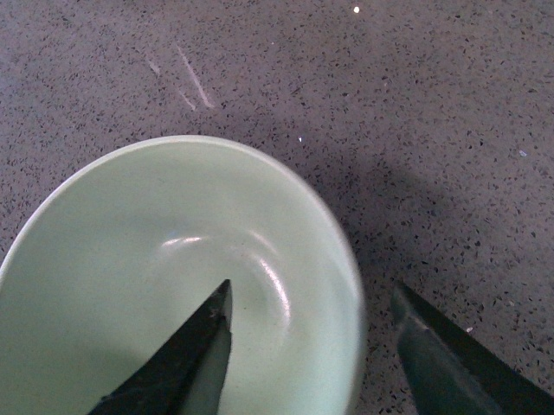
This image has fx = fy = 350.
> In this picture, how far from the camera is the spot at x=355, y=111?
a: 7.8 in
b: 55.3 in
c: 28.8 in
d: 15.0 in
a: 7.8 in
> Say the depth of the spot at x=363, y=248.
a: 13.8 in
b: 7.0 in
b: 7.0 in
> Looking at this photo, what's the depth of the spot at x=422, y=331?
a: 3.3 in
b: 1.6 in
a: 3.3 in
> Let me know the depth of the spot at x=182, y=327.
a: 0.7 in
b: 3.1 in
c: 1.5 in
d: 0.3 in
b: 3.1 in
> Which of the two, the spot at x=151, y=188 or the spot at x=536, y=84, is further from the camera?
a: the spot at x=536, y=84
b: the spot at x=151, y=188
a: the spot at x=536, y=84
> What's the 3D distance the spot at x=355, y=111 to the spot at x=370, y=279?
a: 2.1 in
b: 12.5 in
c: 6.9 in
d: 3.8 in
d: 3.8 in
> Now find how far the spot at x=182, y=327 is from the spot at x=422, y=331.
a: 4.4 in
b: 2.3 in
b: 2.3 in
